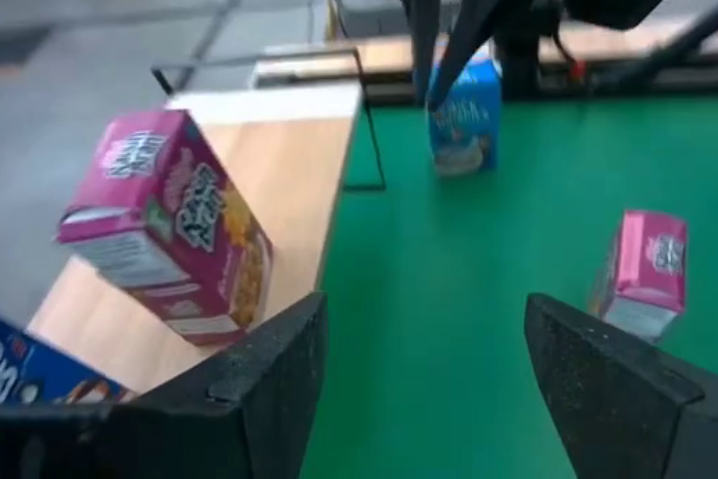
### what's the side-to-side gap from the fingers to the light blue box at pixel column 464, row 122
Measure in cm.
right: 6.9 centimeters

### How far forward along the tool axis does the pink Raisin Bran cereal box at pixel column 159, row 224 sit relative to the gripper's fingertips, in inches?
3.2 inches

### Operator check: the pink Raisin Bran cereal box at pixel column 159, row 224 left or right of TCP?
left

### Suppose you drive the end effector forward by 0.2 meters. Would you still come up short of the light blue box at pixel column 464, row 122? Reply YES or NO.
YES

